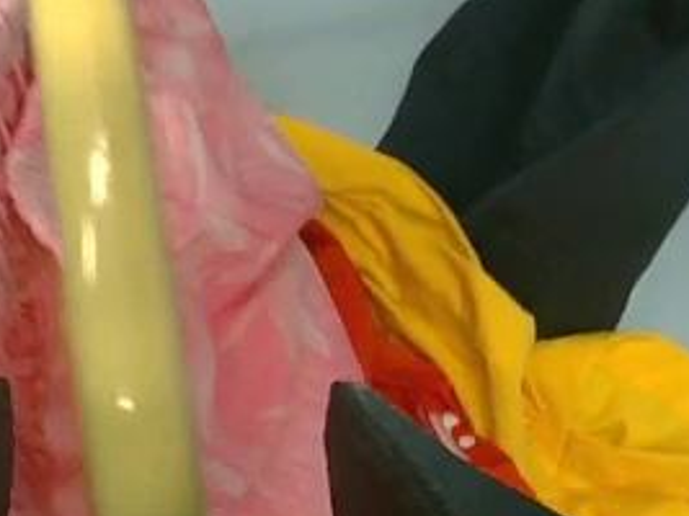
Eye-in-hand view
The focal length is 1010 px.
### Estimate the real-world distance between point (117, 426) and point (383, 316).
It's about 33.0 cm.

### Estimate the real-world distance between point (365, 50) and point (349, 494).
It's about 49.7 cm.

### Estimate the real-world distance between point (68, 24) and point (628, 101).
It's about 27.4 cm.

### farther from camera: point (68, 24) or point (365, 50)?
Point (365, 50) is the farther one.

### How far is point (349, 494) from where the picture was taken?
Maybe 13.5 cm.

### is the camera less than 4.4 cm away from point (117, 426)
No

